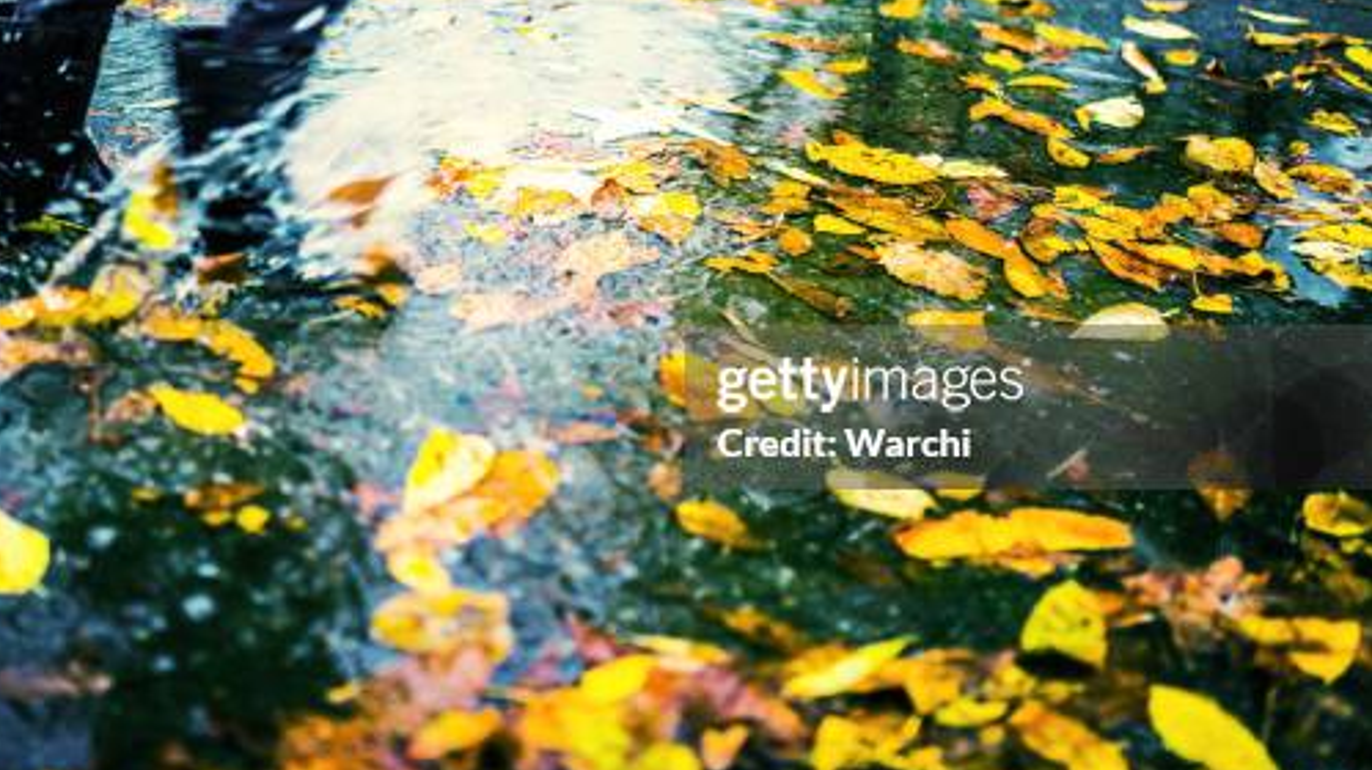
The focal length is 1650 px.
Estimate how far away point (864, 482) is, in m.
1.286
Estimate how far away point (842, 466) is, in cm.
130.4
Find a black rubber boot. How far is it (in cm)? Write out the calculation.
Pixel: (31, 116)
Opposite edges: (23, 224), (37, 23)
Apparent span = √((37 − 23)² + (224 − 23)²) = 201 px
Physical span ≈ 17.9 cm
Distance from the camera = focal length × physical span / apparent span = 1650 × 17.9 / 201 = 146.9 cm
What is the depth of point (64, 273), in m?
1.409
